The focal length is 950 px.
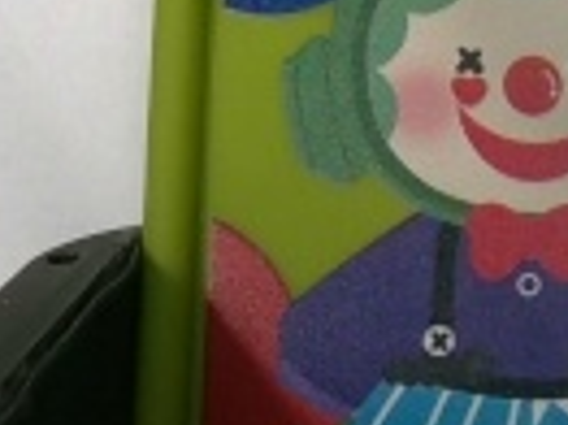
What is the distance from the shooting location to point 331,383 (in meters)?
0.078

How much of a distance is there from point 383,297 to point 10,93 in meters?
0.057

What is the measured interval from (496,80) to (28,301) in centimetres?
4.2

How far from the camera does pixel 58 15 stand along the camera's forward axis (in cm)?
11.4

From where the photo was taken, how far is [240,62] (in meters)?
0.083

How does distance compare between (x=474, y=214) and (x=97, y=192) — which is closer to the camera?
(x=474, y=214)

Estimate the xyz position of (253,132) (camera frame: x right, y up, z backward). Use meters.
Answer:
(-0.002, 0.007, -0.082)

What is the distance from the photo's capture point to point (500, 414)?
0.075 meters

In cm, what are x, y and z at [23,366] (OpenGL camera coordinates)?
(-1.7, -1.0, -6.5)

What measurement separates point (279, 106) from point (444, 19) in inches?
0.63

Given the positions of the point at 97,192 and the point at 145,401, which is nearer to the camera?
the point at 145,401

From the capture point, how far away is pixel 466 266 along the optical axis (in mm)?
77

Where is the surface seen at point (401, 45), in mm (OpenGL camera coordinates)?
(10, 14, -81)

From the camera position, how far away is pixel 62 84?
11.3 cm

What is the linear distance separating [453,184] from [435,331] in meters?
0.012

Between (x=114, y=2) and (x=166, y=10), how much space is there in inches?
1.22

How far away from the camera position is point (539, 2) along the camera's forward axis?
79 millimetres

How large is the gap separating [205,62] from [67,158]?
3.4 centimetres

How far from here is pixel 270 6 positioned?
0.083 metres

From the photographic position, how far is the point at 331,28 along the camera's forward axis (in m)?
0.082
